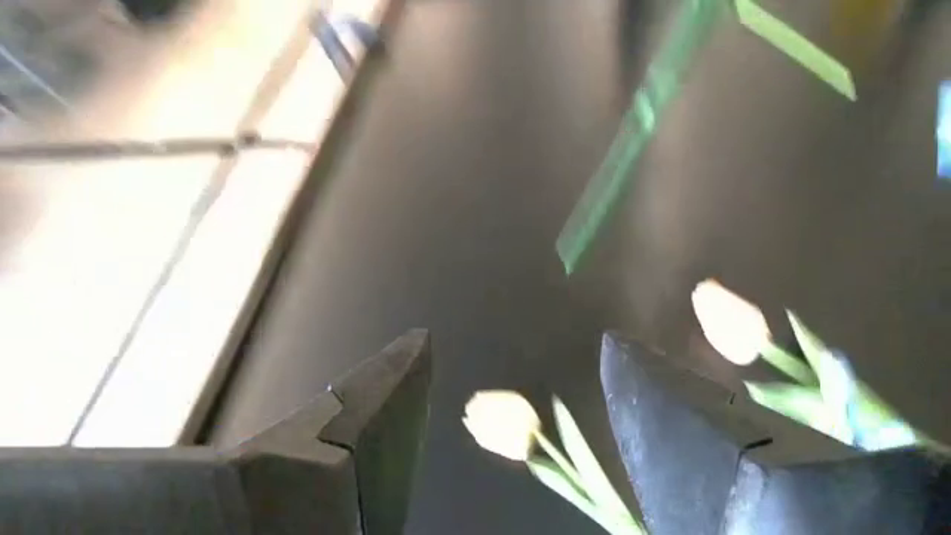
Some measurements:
<question>Is the fingertip distance to the pale bloom at (502, 424) shorter than 0.13 metres?</question>
<answer>No</answer>
